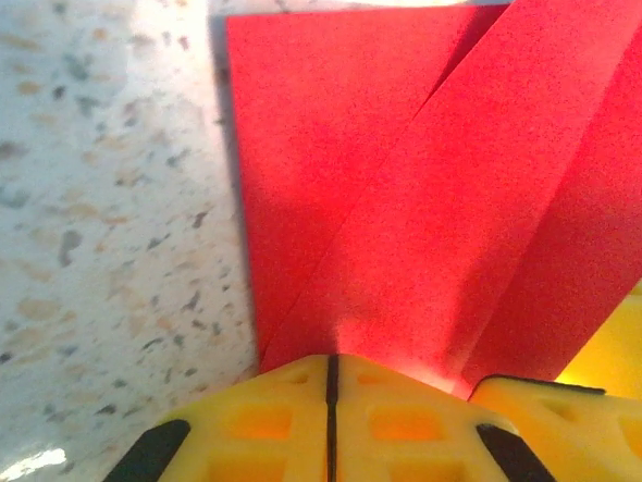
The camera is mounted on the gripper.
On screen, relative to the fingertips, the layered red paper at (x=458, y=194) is higher.
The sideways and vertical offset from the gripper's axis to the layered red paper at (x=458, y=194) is 25 mm right and 39 mm up.
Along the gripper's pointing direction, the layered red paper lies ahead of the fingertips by 10 mm.
